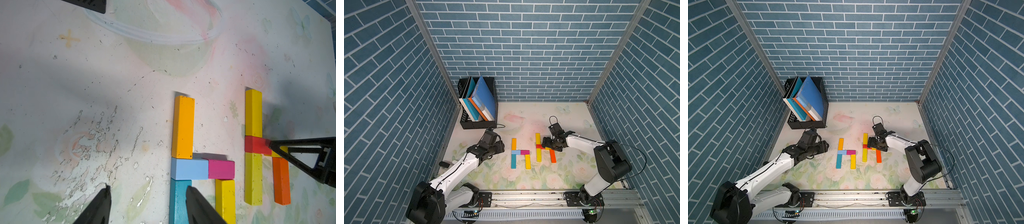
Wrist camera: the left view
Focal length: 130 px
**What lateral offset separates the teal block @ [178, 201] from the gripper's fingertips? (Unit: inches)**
right by 1.6 inches

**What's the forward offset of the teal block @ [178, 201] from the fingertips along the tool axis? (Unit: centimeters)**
5.1 centimeters

